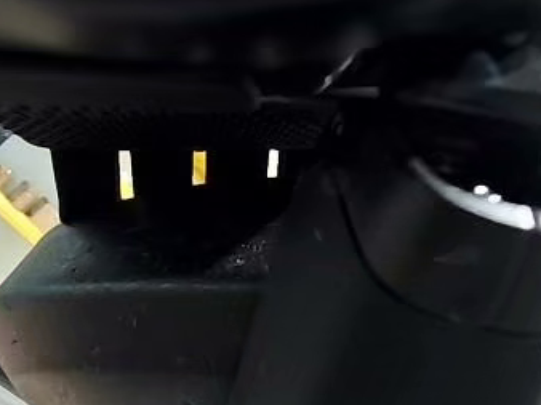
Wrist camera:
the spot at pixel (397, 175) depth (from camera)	6.3 centimetres
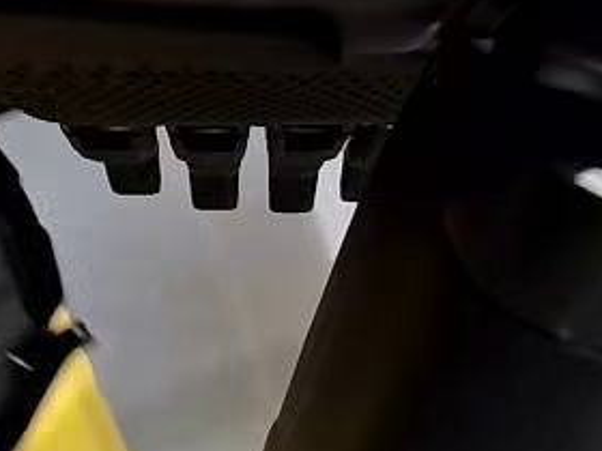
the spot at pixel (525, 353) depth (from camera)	6.1 centimetres
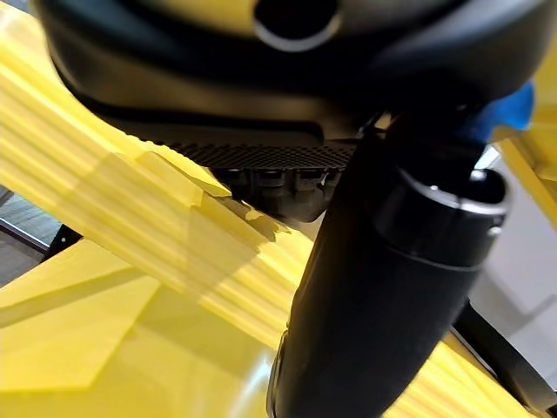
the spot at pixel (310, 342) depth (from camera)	8.6 centimetres
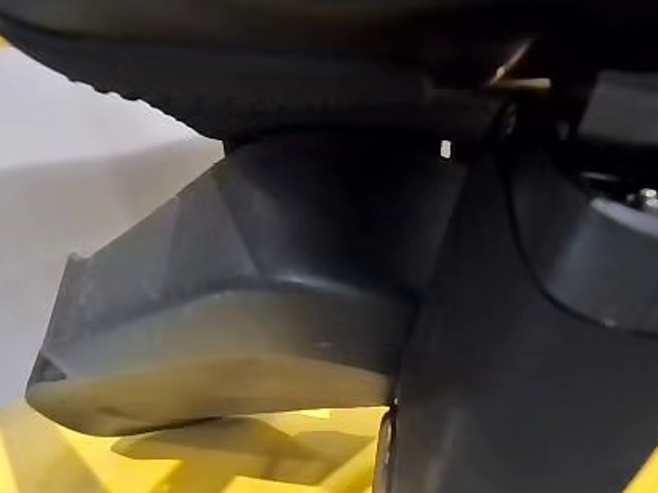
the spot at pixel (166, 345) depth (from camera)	11.7 centimetres
